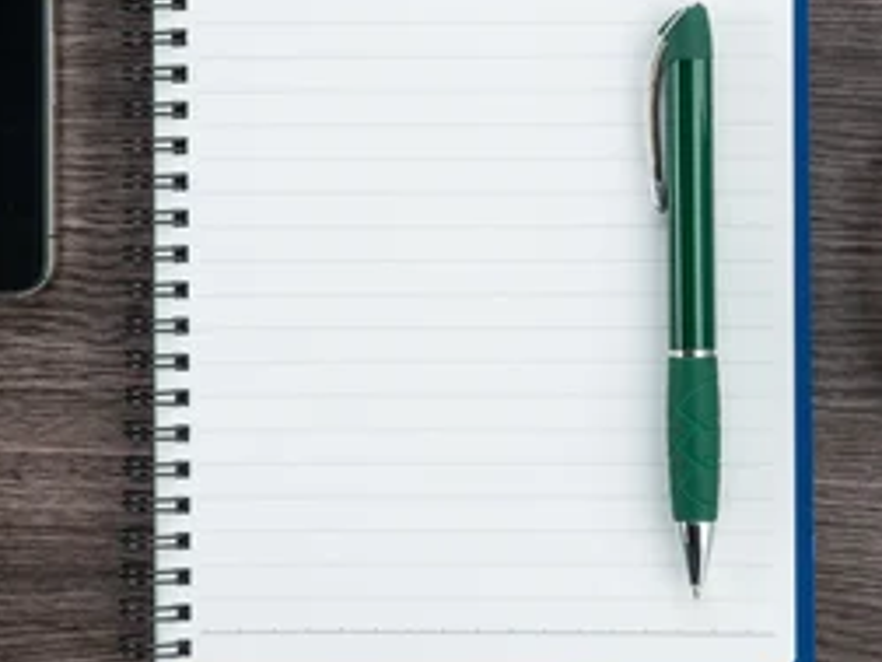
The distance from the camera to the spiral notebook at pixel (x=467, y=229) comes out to 0.643 m.
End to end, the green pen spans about 0.137 m.
